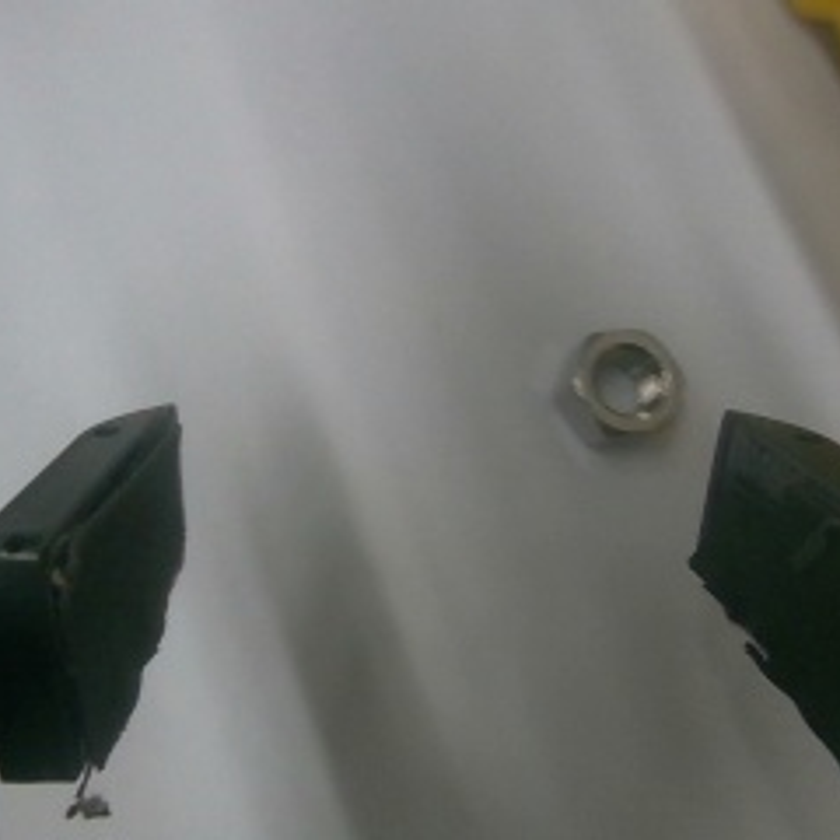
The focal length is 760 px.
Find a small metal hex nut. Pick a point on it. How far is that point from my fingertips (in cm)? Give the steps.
Where the fingertips would meet: pixel (426, 463), depth ≈ 11.2 cm
Small metal hex nut: pixel (621, 376), depth ≈ 15.4 cm
Ahead = object depth - fingertip depth = 15.4 - 11.2 = 4.2 cm
Right of the fingertips ≈ 4.3 cm
Down from the fingertips ≈ -1.5 cm
Distance = √(ahead² + right² + down²) = √(4.2² + 4.3² + (-1.5)²) = 6.2 cm
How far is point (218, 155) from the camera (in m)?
0.16
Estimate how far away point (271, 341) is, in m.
0.16
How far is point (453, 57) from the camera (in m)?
0.17
